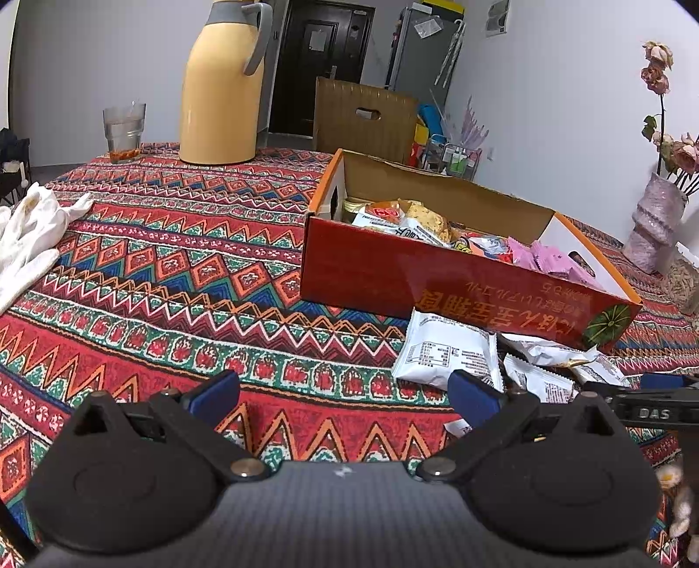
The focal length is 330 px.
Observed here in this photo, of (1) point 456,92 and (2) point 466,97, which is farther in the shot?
(1) point 456,92

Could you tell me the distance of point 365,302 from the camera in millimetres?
241

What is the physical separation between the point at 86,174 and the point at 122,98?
2.68m

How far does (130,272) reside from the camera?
232mm

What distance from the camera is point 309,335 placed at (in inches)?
8.58

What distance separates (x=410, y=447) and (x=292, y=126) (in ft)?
16.12

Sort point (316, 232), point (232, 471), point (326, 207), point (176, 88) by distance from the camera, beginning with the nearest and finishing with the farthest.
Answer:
1. point (232, 471)
2. point (316, 232)
3. point (326, 207)
4. point (176, 88)

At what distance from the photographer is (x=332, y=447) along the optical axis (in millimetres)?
155

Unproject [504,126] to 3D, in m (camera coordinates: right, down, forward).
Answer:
(0.926, -0.950, 1.548)

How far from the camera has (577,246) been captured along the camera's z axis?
0.34m

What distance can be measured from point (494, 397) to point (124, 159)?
0.64 m

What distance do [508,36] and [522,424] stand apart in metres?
2.34

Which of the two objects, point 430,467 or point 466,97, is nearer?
point 430,467

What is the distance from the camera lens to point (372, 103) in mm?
1031

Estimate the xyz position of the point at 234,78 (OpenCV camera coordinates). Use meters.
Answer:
(-0.169, -0.327, 0.403)

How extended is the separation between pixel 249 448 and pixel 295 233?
0.752 ft

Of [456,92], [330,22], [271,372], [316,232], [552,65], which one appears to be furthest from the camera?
[330,22]

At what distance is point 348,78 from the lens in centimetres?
392.3

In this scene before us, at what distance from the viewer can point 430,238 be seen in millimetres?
229

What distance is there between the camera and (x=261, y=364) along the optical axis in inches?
7.50

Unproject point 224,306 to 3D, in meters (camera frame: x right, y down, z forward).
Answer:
(-0.087, 0.011, 0.226)

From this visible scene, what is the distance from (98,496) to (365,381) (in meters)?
0.17
